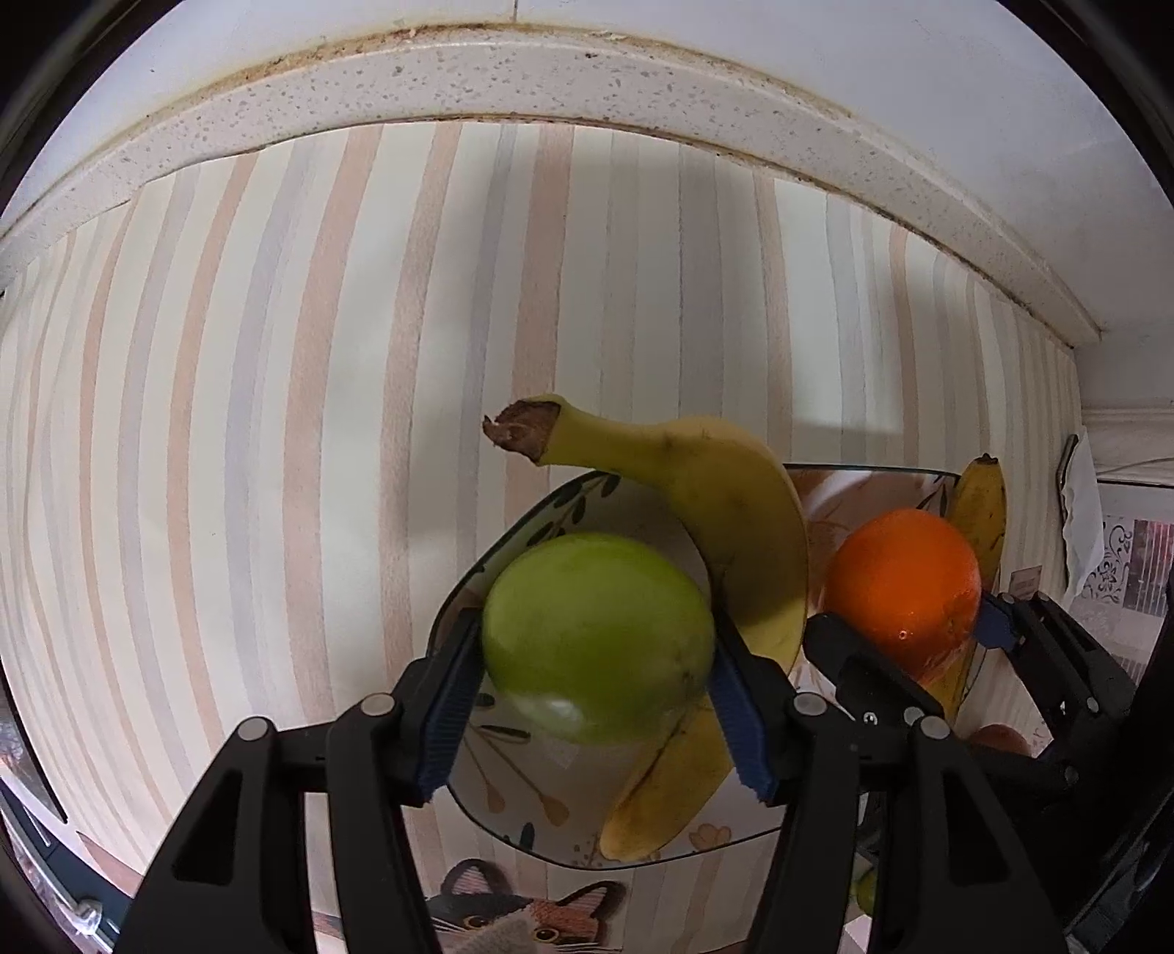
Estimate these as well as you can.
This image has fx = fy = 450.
the green apple located at x=599, y=639 observed depth:
79 millimetres
width across the green apple located at x=599, y=639:
49 millimetres
